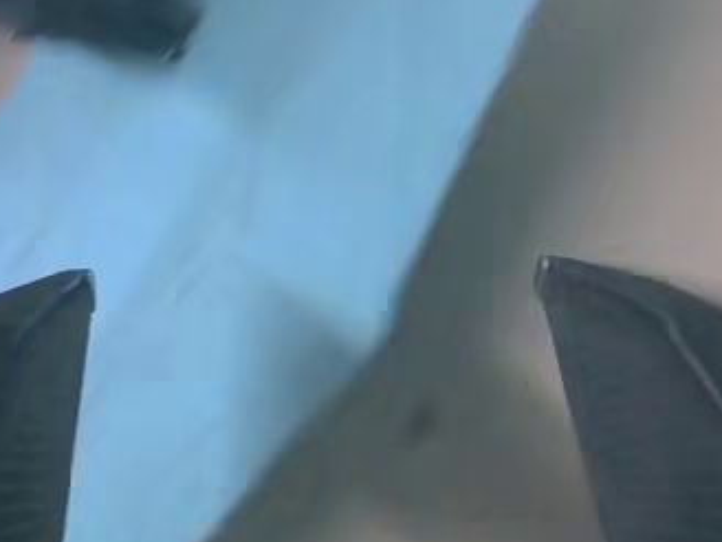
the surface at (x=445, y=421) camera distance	121 mm
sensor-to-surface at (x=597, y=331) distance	95 mm
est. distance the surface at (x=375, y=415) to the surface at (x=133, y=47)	92 mm
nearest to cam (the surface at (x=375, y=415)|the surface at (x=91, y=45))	the surface at (x=375, y=415)
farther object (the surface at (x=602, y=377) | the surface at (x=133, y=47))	the surface at (x=133, y=47)
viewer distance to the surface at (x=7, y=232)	185 mm
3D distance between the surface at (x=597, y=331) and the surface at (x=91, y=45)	122 mm
